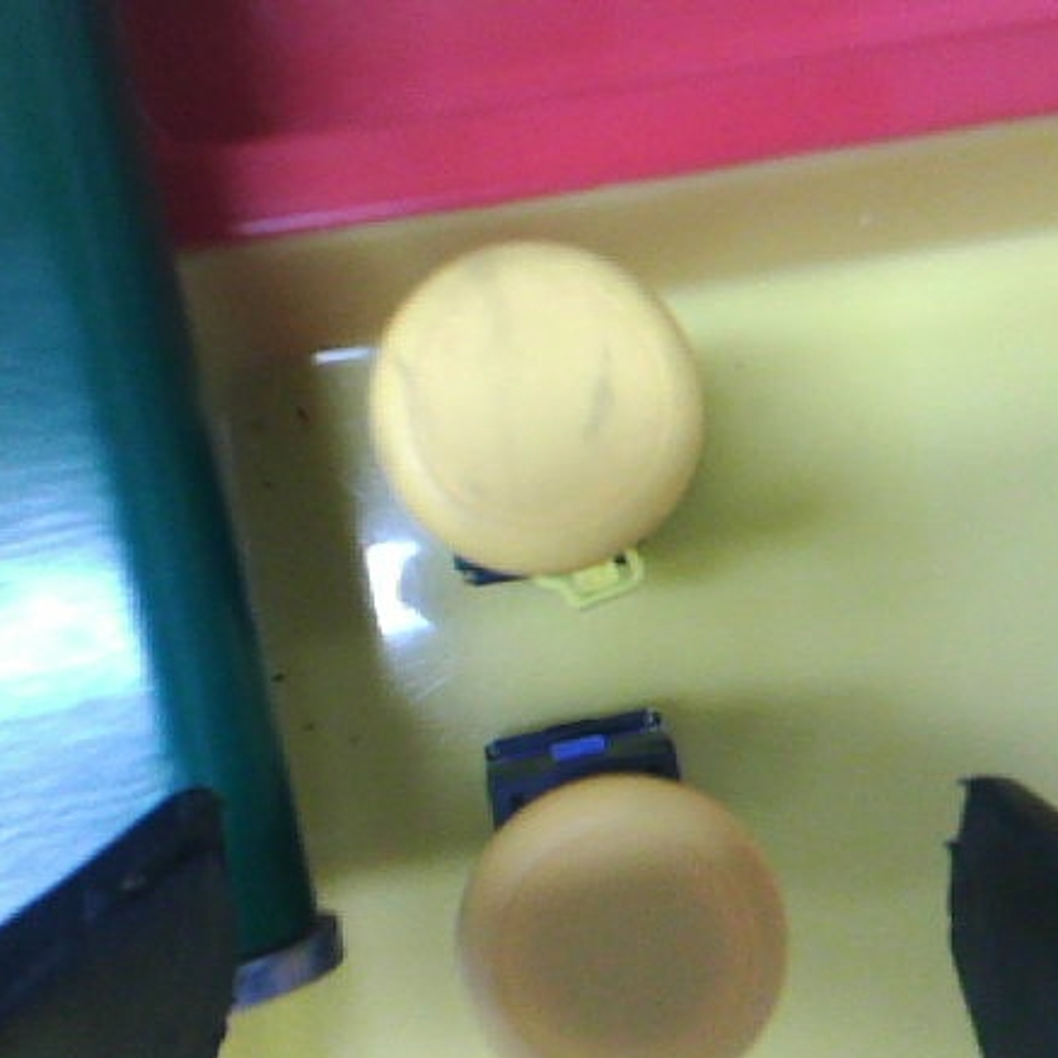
**Question:** If the robot picked up the yellow tray at column 1025, row 518, which horizontal direction would it need to carry it to reach the yellow button at column 537, row 392?
**Answer:** Left.

**Question:** The yellow tray at column 1025, row 518 is fixed in place. Closer to the camera or farther from it: which way does the yellow button at column 537, row 392 have to go to reach it?
**Answer:** Farther.

**Question:** Is the yellow button at column 537, row 392 too wide for the robot's fingers, which open to 0.07 meters? Yes or no?
**Answer:** No.

